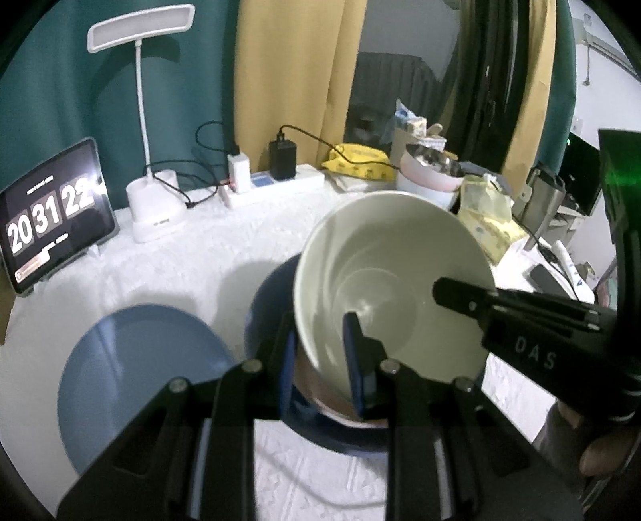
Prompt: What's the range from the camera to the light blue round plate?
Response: 6.2 in

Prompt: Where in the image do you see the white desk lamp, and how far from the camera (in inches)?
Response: (x=156, y=208), 12.8 in

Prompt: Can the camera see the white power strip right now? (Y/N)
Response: Y

